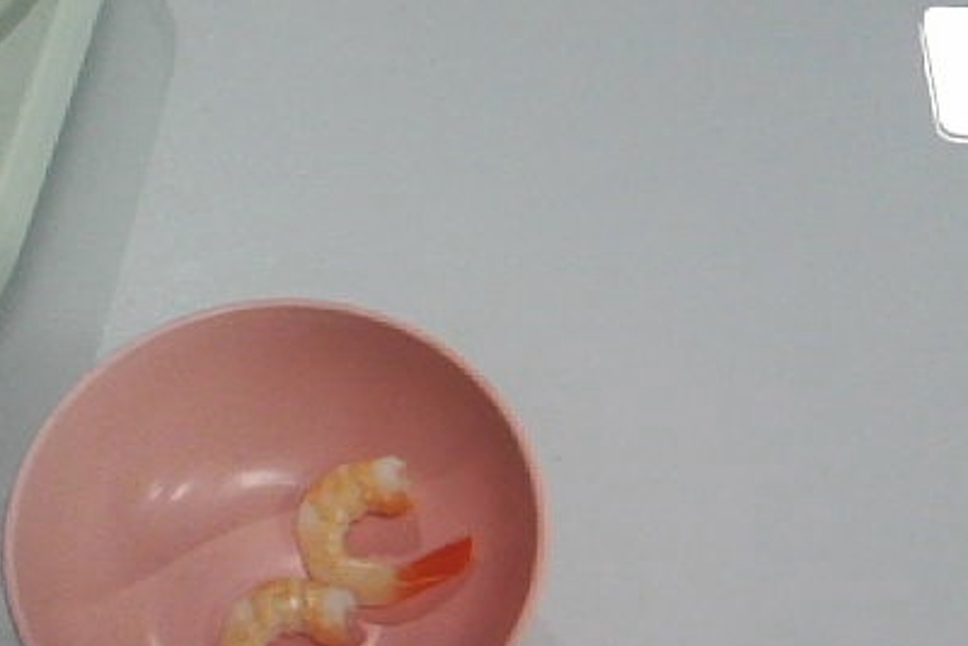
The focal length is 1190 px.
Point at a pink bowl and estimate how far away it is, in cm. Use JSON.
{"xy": [160, 485], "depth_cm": 34.0}
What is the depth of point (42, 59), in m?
0.38
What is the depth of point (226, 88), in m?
0.45
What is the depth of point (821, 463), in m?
0.37
